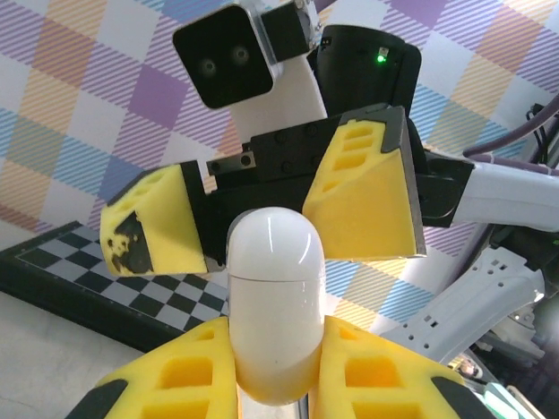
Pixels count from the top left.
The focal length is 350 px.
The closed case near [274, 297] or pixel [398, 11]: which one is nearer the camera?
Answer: closed case near [274, 297]
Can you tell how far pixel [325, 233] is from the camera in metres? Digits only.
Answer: 0.097
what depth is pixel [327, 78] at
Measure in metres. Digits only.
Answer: 0.229
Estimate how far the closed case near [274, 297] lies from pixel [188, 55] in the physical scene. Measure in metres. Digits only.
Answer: 0.136
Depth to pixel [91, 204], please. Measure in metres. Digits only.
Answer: 0.664
